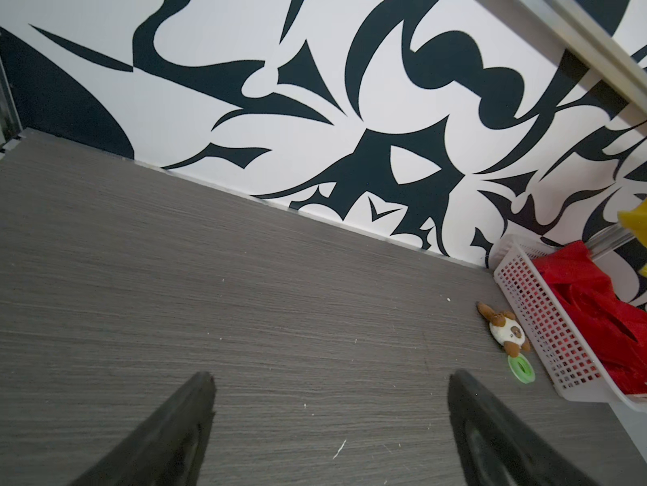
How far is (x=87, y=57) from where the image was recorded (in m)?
0.345

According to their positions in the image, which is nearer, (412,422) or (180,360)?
(180,360)

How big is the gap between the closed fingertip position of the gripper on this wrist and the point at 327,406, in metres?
0.271

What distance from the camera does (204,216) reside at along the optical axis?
0.414 metres

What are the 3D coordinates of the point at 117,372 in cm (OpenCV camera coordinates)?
(-19.5, 11.5, 26.5)

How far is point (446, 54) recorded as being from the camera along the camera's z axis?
1.223 feet

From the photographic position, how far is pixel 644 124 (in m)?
0.471

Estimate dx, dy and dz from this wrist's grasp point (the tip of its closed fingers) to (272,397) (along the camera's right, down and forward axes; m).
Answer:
(-0.057, 0.113, 0.214)

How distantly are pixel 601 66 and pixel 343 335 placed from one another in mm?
506

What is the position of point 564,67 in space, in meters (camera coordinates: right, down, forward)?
(0.363, -0.247, 0.394)

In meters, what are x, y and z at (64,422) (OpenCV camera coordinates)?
(-0.213, 0.137, 0.232)

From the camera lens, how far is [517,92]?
1.372ft

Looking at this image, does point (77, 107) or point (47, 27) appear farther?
point (77, 107)

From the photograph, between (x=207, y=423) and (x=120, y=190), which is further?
(x=120, y=190)

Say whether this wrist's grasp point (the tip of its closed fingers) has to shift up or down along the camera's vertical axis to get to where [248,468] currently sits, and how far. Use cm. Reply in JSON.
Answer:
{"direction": "down", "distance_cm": 15.1}

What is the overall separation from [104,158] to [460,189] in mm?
619

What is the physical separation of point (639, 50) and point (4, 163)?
861mm

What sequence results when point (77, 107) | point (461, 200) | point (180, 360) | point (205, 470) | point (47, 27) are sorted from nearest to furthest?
point (205, 470), point (180, 360), point (47, 27), point (77, 107), point (461, 200)

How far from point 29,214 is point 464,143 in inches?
24.51

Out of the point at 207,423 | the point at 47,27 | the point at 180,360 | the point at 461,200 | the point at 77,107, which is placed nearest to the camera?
the point at 207,423

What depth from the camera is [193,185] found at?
0.439m

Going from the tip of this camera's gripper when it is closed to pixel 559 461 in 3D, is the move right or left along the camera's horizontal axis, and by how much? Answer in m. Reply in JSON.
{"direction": "right", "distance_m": 0.050}

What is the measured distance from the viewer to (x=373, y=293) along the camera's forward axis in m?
0.476

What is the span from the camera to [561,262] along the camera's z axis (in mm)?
641

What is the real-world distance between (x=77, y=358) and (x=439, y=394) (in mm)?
444

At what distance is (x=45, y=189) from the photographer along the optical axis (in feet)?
1.099

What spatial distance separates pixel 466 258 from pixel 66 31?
2.760ft
